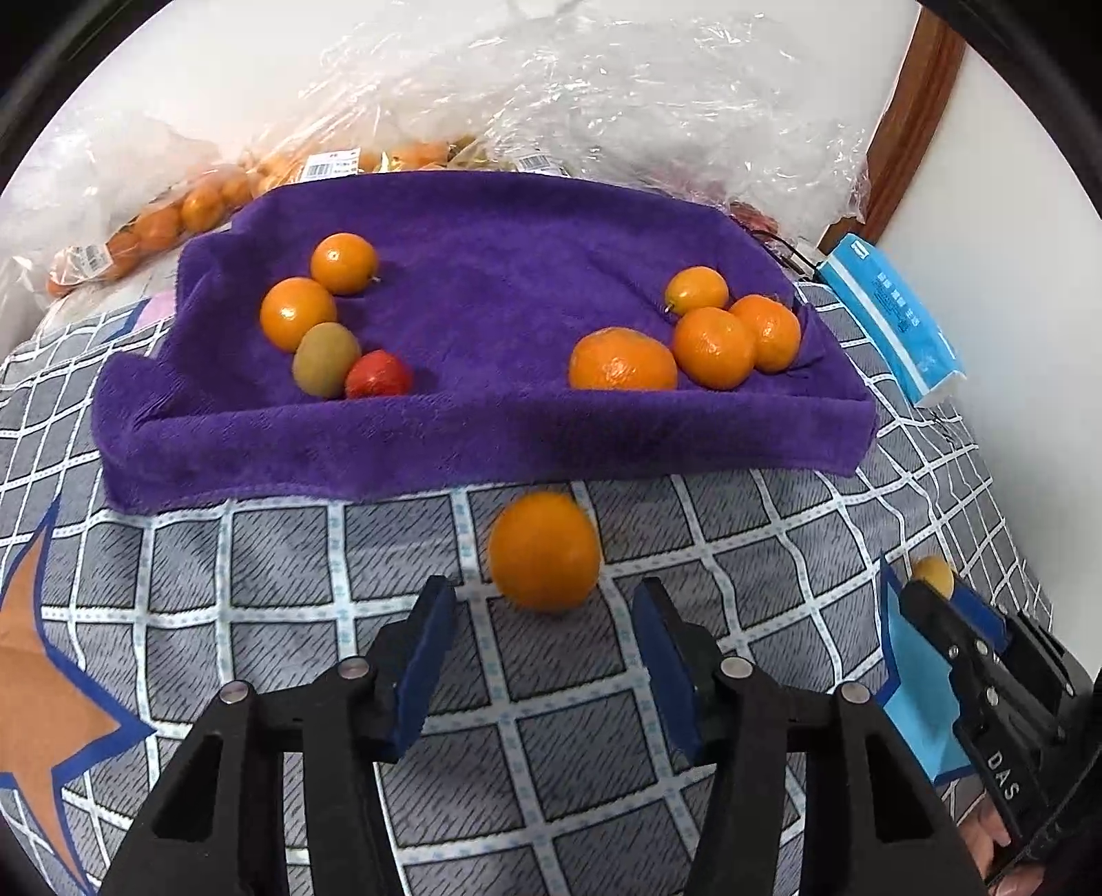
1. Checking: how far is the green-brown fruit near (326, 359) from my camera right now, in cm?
13 centimetres
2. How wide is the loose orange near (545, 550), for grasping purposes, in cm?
3 centimetres
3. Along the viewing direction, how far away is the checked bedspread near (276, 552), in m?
0.12 metres
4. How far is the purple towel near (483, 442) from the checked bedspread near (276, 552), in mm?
78 millimetres
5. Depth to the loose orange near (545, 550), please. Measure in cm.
11 centimetres
